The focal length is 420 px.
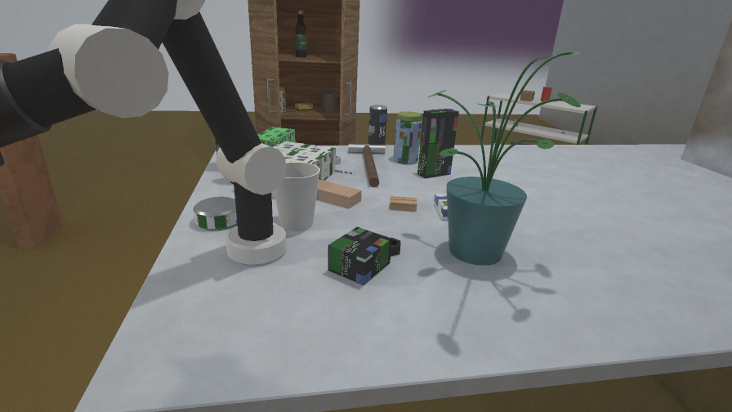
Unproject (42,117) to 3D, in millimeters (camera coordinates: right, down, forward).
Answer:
(-282, -77, 364)

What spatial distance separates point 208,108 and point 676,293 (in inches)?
29.56

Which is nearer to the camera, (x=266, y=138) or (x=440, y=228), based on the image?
(x=440, y=228)

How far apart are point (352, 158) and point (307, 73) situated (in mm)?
1477

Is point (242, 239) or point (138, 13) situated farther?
point (242, 239)

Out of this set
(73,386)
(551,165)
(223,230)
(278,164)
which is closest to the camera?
(278,164)

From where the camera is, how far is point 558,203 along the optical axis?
0.971 m

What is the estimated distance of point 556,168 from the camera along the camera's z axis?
1.209 meters

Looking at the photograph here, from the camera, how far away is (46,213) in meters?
2.191

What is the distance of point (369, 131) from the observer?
1.270 meters

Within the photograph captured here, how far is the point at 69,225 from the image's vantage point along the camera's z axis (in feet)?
7.639

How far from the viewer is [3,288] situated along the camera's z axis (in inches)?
70.28

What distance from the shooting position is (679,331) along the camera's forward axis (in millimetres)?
571

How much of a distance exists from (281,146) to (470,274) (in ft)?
1.971

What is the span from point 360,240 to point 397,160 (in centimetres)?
56.0

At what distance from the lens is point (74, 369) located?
1.409 metres

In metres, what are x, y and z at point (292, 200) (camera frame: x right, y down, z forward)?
(-0.132, -0.010, 0.754)
